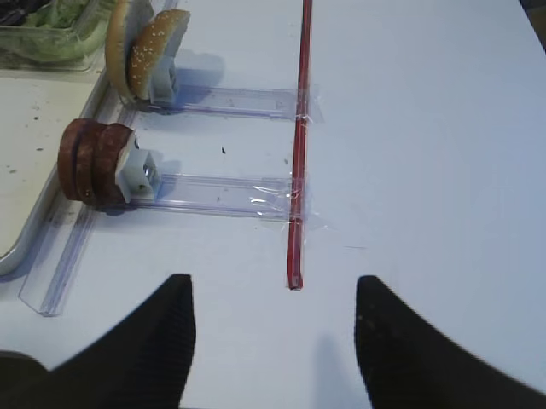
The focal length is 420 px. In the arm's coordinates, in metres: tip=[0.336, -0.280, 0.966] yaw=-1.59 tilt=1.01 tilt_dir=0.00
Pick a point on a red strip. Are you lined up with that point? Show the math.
Red strip: pixel (294, 276)
Spot straight below the gripper: (279, 408)
Offset right in the picture ≈ 0.011 m
Offset up in the picture ≈ 0.086 m
Picture right, in the arm's axes = (cos(yaw), sin(yaw)) = (cos(-1.59), sin(-1.59)) = (-0.019, -1.000)
Picture up, in the arm's axes = (-sin(yaw), cos(yaw)) = (1.000, -0.019)
Move = offset right · picture right + offset up · picture up = 0.011 · (-0.019, -1.000) + 0.086 · (1.000, -0.019) = (0.086, -0.013) m
Goal = tip + move = (0.336, -0.280) + (0.086, -0.013) = (0.422, -0.293) m
Length of the move = √(0.086² + (-0.013)²) = 0.087 m
Lined up (within 0.02 m)? 0.087 ≥ 0.02, so no
